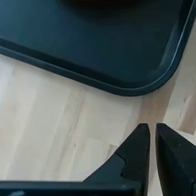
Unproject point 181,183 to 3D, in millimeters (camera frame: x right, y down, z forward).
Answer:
(25, 26, 67)

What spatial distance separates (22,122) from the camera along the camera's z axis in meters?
0.345

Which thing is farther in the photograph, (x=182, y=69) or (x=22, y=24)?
(x=22, y=24)

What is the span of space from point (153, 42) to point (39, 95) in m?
0.174

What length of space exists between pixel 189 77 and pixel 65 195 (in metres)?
0.293

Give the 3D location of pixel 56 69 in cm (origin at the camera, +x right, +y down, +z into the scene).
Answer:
(-5.3, -3.8, 31.9)

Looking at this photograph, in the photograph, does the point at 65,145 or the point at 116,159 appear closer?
the point at 116,159

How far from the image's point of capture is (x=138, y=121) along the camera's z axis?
0.309m

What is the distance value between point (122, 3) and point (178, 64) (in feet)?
0.390

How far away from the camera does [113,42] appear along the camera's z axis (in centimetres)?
32.2

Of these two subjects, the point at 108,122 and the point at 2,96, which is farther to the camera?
the point at 2,96

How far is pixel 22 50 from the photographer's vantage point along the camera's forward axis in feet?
1.114

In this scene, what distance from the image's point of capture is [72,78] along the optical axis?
31.4 centimetres

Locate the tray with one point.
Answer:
[116, 63]

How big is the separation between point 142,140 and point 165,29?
258 millimetres

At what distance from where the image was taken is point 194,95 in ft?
0.965

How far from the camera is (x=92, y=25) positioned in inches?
13.00

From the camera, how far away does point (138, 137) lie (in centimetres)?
8.8
